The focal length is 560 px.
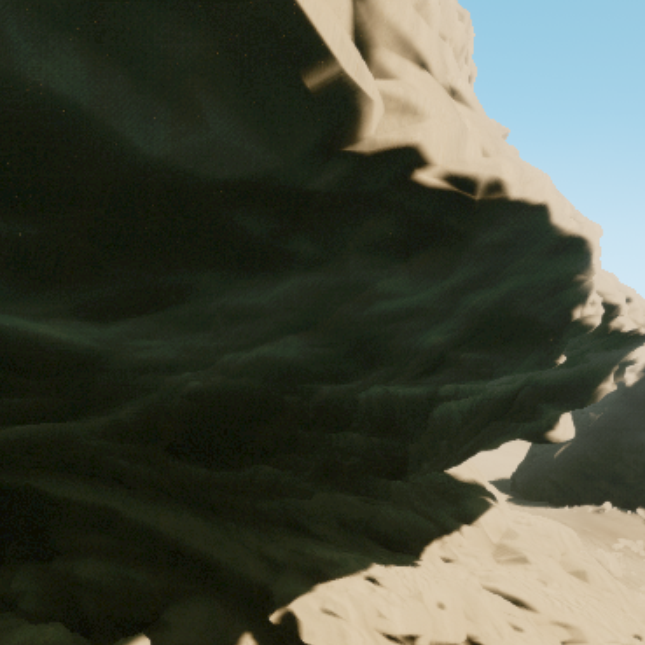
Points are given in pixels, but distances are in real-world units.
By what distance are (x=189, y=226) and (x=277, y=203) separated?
0.93m

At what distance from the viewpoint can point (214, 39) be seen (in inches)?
152

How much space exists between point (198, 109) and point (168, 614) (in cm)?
1060

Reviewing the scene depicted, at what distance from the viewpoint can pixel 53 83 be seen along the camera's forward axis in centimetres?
414

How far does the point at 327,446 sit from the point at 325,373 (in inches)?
128

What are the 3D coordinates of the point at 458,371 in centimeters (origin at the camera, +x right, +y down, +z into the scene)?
(297, 100, 1204)

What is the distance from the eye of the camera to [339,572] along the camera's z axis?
13542 mm

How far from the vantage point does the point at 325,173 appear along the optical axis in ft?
18.4

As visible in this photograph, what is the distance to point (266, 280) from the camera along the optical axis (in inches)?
264

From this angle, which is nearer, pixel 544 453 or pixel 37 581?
pixel 37 581

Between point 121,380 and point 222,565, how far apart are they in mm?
5342

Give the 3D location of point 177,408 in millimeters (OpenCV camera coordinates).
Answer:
(-3066, 1753, 12913)

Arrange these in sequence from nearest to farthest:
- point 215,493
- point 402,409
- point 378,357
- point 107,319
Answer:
1. point 107,319
2. point 378,357
3. point 402,409
4. point 215,493

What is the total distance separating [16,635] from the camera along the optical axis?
26.2 ft

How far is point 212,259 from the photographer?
238 inches

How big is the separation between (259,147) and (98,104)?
1.40 m

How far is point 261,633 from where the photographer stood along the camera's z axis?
12.3 metres

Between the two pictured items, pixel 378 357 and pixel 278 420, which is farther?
pixel 278 420

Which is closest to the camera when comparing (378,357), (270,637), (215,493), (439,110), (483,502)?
(439,110)

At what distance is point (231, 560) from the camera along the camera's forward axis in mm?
13500

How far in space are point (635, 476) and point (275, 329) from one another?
51.1 metres

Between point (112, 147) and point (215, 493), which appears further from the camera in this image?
point (215, 493)

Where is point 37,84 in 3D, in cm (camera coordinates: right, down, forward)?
(-208, -176, 413)
